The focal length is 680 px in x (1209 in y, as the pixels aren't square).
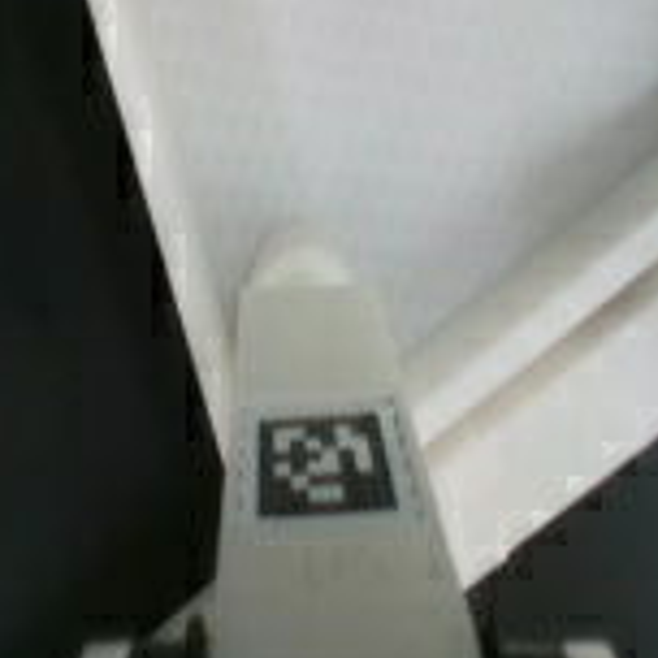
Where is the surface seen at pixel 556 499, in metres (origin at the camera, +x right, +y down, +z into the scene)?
(0.060, 0.026, 0.186)

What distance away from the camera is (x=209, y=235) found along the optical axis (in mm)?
192

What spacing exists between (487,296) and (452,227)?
0.052 feet

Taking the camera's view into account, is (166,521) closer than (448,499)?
No

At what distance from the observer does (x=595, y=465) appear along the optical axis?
7.31 inches

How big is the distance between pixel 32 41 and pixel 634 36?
0.550 ft

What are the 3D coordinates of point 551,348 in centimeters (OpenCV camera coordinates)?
(5.8, 0.3, 18.1)

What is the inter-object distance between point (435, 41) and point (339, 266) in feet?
0.148

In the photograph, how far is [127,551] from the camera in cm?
20.3

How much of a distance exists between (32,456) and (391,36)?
0.405 feet

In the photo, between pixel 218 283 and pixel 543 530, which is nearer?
pixel 218 283

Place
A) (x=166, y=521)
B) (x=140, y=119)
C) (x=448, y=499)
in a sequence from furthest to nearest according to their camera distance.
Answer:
(x=166, y=521) → (x=448, y=499) → (x=140, y=119)

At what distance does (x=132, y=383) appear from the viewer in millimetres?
197

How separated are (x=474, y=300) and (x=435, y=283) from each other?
12 millimetres

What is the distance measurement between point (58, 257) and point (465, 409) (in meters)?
0.115

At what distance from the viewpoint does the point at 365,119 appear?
0.193m

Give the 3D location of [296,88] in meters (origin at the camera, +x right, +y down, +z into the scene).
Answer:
(-0.009, -0.038, 0.190)

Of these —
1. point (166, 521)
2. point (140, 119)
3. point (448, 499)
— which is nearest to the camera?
point (140, 119)

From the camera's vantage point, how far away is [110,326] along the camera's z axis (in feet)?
0.636

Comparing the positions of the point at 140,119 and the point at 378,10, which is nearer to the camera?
the point at 140,119

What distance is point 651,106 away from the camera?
0.203 m

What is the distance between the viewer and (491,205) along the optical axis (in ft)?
0.658

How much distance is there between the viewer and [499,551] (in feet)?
0.608
